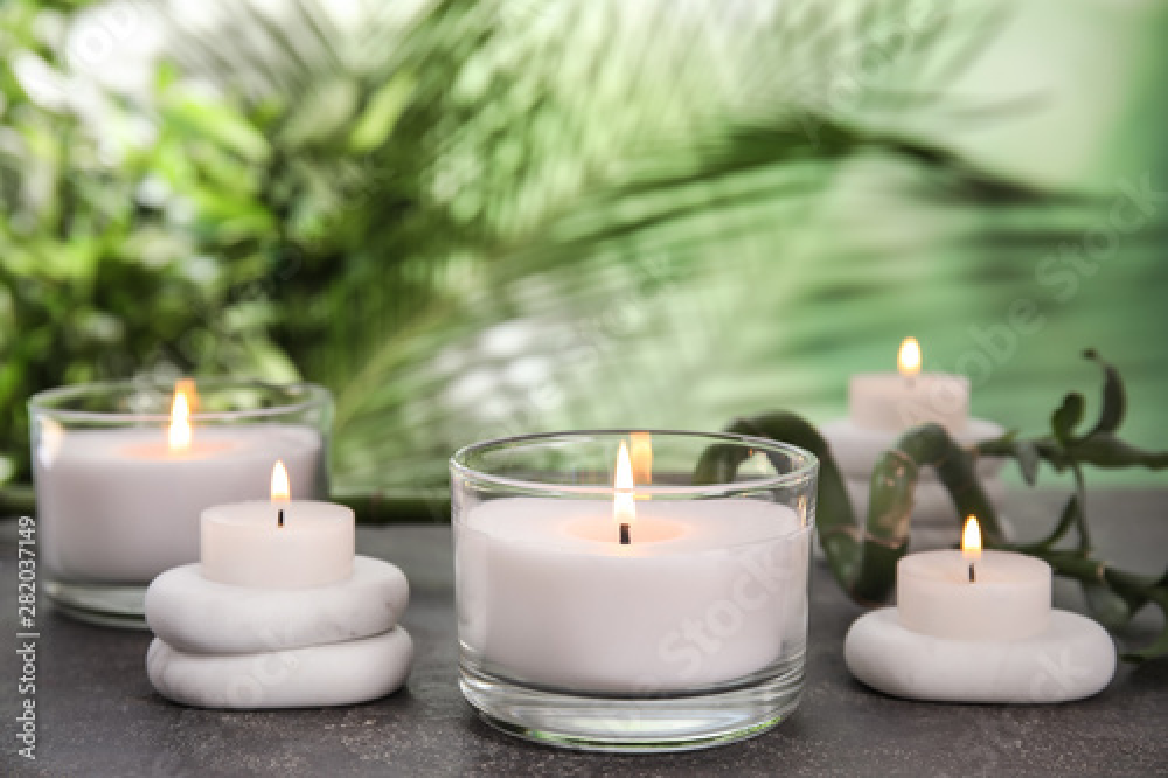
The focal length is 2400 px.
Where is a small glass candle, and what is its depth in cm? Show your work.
Position in the image: (634, 585)
Edge pixels: (456, 585), (807, 589)
Size in the image = √((807 − 456)² + (589 − 585)²) = 351 px
True size ≈ 8.8 cm
Depth = focal length × true size ÷ size in the image = 2400 × 8.8 ÷ 351 = 60.2 cm
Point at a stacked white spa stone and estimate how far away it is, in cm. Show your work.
Position in the image: (279, 629)
Edge pixels: (150, 645), (398, 624)
Size in the image = √((398 − 150)² + (645 − 624)²) = 249 px
True size ≈ 6.5 cm
Depth = focal length × true size ÷ size in the image = 2400 × 6.5 ÷ 249 = 62.7 cm
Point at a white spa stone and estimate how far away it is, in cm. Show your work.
Position in the image: (283, 674)
Edge pixels: (150, 681), (409, 664)
Size in the image = √((409 − 150)² + (681 − 664)²) = 260 px
True size ≈ 6.8 cm
Depth = focal length × true size ÷ size in the image = 2400 × 6.8 ÷ 260 = 62.8 cm
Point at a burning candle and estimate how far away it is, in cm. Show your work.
Position in the image: (629, 585)
Edge pixels: (461, 585), (802, 585)
Size in the image = 802 − 461 = 341 px
True size ≈ 8.5 cm
Depth = focal length × true size ÷ size in the image = 2400 × 8.5 ÷ 341 = 59.8 cm
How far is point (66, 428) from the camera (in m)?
0.729
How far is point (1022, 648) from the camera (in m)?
0.631
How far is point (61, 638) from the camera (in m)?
0.704
